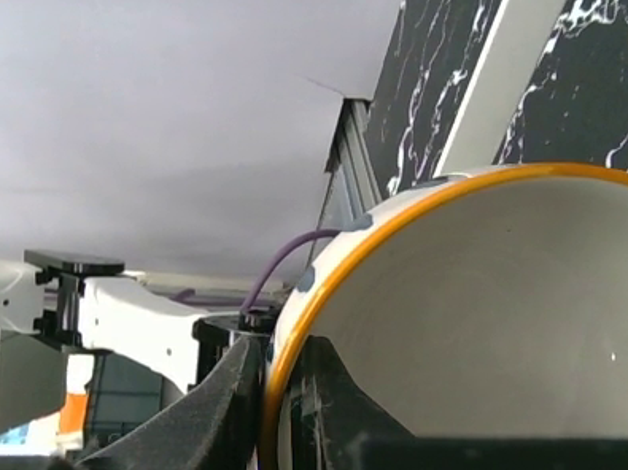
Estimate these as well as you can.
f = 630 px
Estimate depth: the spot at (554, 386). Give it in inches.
around 6.6 inches
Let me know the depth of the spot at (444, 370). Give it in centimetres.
around 17.1 centimetres
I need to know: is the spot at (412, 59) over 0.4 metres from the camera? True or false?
true
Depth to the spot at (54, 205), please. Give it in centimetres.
around 75.2 centimetres
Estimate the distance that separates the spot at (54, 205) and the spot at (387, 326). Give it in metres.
around 0.677 metres
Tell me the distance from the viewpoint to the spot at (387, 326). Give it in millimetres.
around 163 millimetres
